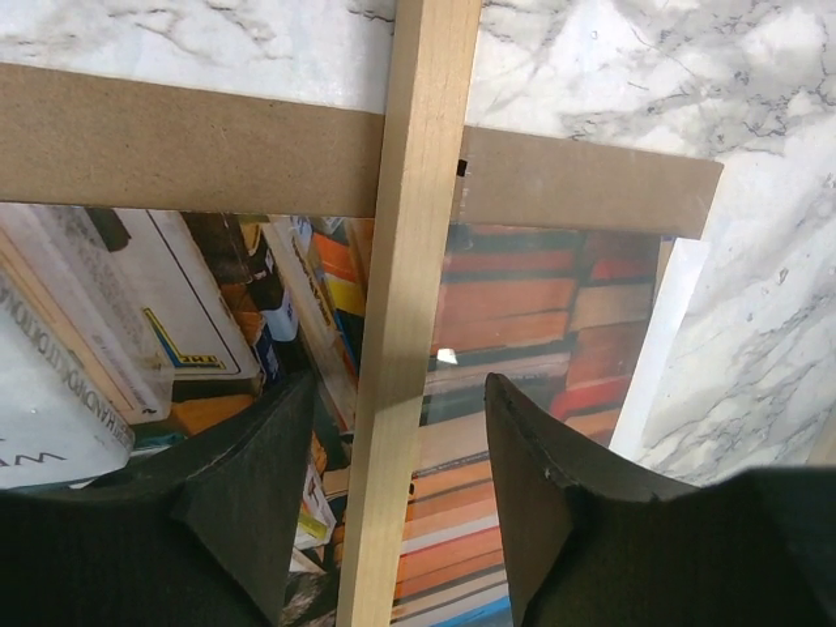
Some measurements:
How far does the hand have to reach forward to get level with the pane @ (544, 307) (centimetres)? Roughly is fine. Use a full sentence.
The pane @ (544, 307) lies ahead of the gripper tips, along the gripper axis, by 4 centimetres.
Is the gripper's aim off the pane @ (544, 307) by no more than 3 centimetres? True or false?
false
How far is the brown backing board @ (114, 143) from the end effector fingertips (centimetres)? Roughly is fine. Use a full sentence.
The brown backing board @ (114, 143) is located 9 centimetres from the end effector's fingertips.
